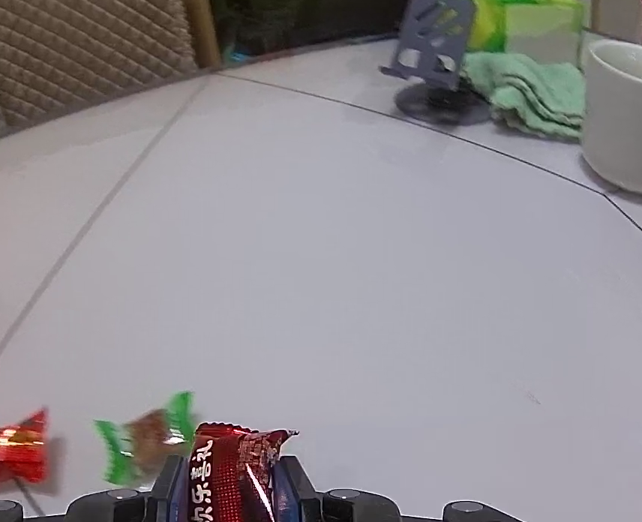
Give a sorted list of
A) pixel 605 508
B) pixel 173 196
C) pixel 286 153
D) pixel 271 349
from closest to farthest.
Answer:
pixel 605 508, pixel 271 349, pixel 173 196, pixel 286 153

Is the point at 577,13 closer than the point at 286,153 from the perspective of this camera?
No

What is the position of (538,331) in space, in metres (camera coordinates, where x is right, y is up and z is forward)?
(0.109, -0.032, 0.264)

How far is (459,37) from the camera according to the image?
1.302 ft

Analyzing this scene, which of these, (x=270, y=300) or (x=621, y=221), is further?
(x=621, y=221)

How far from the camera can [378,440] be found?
0.22 m

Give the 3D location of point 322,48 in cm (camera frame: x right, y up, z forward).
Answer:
(0.8, 23.7, 59.4)

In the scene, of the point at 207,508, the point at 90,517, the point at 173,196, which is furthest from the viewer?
the point at 173,196

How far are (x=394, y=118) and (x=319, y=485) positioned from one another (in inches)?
12.40

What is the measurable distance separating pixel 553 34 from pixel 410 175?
256mm

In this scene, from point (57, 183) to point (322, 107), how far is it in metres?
0.23

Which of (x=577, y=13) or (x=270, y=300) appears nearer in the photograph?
(x=270, y=300)

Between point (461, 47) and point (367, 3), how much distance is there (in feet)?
3.54

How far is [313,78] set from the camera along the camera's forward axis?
523 mm

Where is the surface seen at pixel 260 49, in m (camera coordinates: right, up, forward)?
(-0.126, 0.496, 1.243)

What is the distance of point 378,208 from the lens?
34.8 cm

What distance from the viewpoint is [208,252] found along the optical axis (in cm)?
32.7

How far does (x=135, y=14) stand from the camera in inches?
39.19

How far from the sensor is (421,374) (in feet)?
0.82

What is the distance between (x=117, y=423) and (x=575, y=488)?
0.666 ft

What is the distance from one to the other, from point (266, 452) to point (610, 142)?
0.32 metres

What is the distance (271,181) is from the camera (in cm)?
38.1

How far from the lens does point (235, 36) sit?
118.7cm
